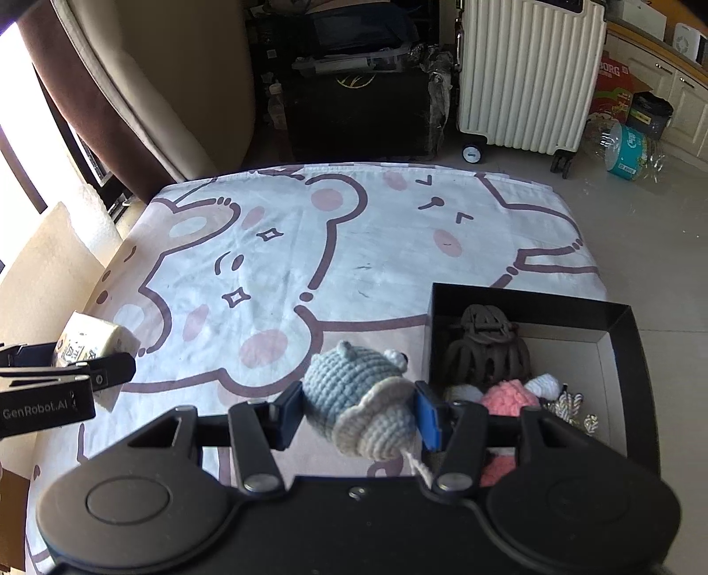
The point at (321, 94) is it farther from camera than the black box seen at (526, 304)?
yes
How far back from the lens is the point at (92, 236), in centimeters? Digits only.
40.0
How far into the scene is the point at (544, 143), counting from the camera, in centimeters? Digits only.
68.8
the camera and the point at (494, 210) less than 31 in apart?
yes
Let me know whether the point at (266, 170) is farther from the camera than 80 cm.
no
